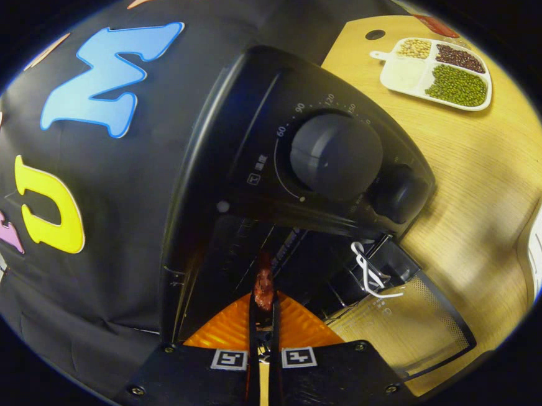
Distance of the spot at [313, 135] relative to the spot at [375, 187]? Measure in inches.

2.3 in.

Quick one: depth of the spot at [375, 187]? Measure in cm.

10.1 cm.

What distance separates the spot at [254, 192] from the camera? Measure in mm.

79 mm.

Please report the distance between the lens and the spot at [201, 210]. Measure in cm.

7.5 cm.

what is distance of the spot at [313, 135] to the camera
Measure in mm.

67 mm.

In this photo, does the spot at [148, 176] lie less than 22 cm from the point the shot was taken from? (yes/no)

No.

